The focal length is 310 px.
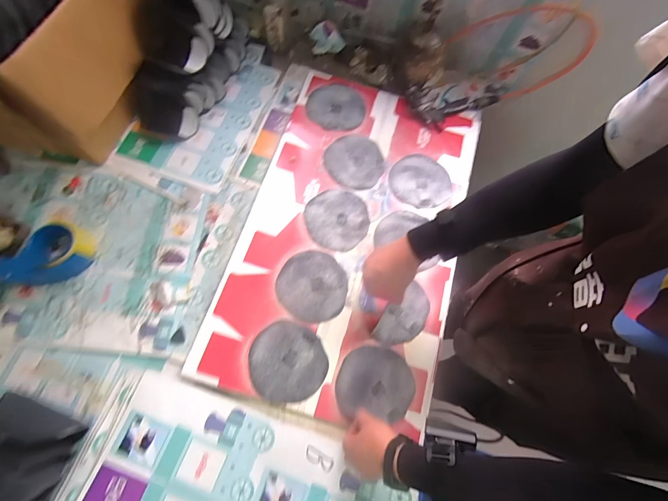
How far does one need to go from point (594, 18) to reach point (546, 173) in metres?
0.630

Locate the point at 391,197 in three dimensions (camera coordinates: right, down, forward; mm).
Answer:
(138, -127, 742)

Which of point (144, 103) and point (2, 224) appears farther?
point (144, 103)

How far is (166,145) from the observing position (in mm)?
752

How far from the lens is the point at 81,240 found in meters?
0.648

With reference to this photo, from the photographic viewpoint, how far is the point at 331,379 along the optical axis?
1.962 feet

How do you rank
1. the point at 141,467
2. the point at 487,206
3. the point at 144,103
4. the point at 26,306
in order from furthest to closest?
the point at 144,103 → the point at 26,306 → the point at 141,467 → the point at 487,206

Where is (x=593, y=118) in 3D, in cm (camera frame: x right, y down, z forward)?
(73.4, -37.2, 87.8)

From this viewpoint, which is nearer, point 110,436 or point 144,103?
point 110,436

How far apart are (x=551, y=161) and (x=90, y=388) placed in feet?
2.800

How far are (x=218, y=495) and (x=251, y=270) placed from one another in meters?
0.398

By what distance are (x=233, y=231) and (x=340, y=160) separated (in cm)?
30.9

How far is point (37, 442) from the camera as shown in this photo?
475 mm

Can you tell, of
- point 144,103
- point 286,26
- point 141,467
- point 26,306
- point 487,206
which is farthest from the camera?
point 286,26

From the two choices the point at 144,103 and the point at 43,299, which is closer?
the point at 43,299

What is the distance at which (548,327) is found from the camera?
1.325ft

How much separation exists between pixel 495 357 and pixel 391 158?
497mm

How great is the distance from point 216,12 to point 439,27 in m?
0.536

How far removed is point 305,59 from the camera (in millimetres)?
906

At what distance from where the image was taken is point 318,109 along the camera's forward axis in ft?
2.712

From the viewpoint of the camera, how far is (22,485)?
449 mm

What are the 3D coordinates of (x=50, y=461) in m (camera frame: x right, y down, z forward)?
(-0.439, 0.327, 0.480)

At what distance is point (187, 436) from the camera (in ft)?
1.816
